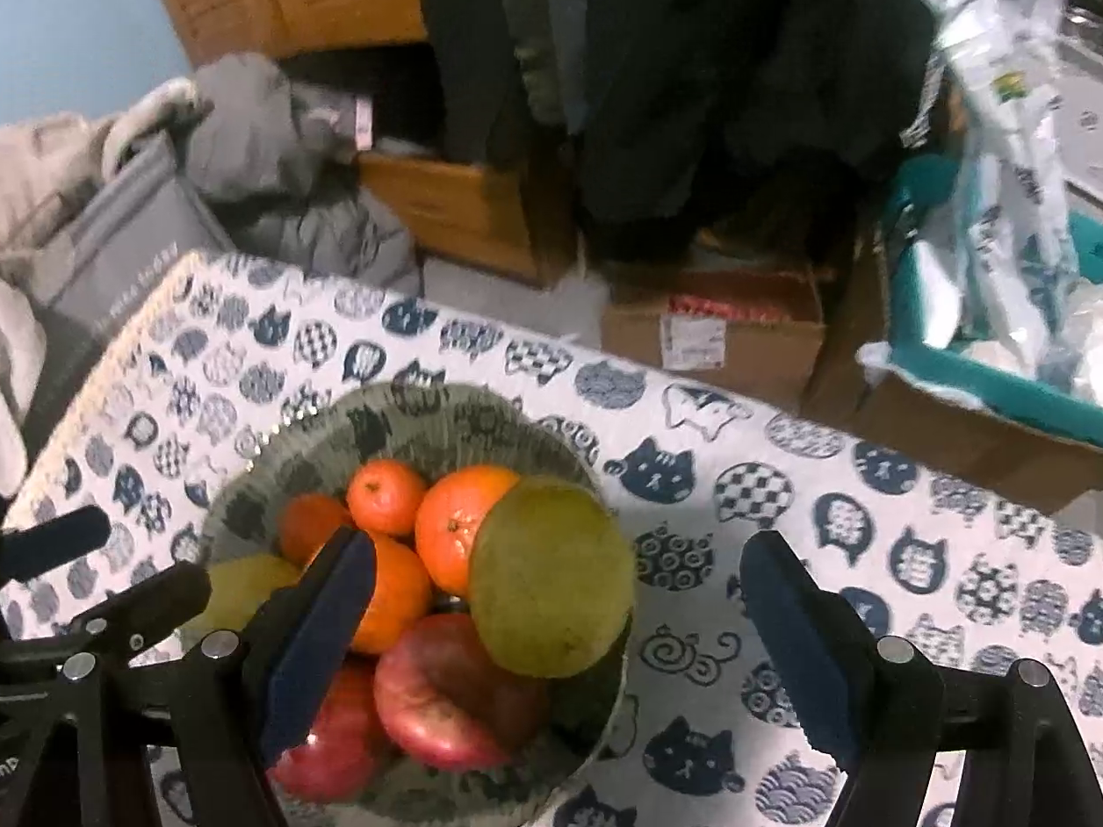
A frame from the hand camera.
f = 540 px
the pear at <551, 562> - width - 5.8 cm.
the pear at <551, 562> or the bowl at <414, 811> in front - The pear.
